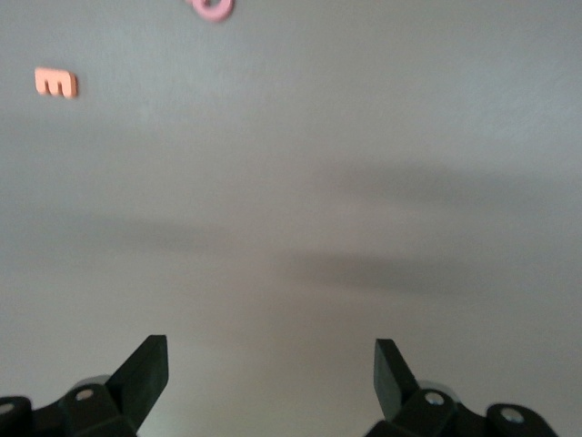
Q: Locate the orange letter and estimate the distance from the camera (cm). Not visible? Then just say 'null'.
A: (56, 83), 31 cm
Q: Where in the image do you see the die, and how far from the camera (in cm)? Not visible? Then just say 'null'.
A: null
